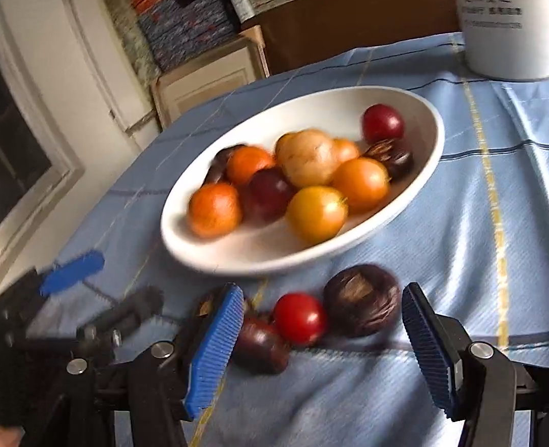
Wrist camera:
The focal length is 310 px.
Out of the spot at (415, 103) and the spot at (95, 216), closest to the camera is the spot at (415, 103).
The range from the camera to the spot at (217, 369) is 8.9 centimetres.
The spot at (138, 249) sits 33.6 centimetres from the camera.
